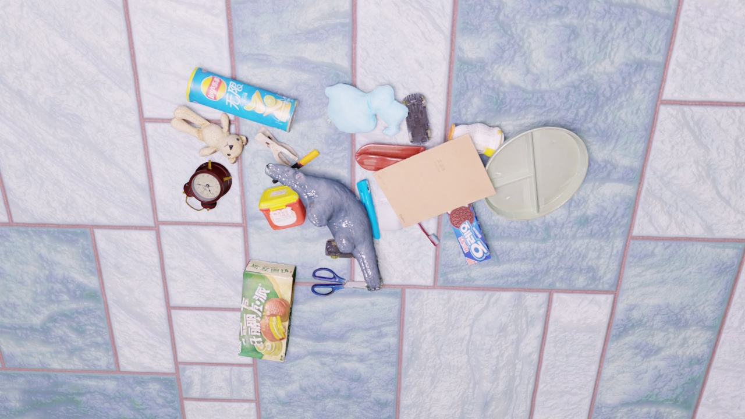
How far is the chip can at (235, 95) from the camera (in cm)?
107.4
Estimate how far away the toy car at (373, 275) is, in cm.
123.3
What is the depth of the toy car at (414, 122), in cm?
110.0
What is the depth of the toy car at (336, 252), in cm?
121.1
